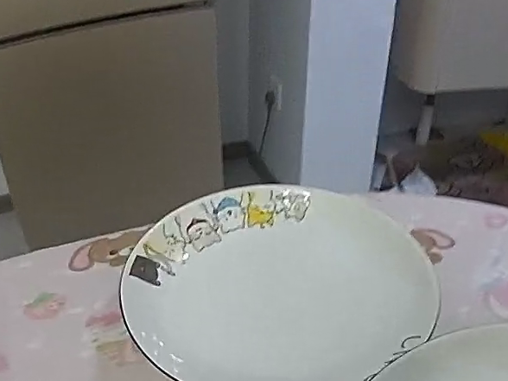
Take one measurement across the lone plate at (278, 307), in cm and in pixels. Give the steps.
Actual size ≈ 20.2 cm
Opposite edges: (119, 295), (439, 295)
Apparent size = 439 − 119 = 320 px
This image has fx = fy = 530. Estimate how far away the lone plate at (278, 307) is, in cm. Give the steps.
Distance from the camera = focal length × actual size ÷ apparent size = 530 × 20.2 ÷ 320 = 33.5 cm
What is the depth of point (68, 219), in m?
1.196
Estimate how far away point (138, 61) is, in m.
1.021
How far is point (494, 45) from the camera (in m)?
1.443
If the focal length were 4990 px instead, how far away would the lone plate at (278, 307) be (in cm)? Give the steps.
Distance from the camera = focal length × actual size ÷ apparent size = 4990 × 20.2 ÷ 320 = 315.0 cm
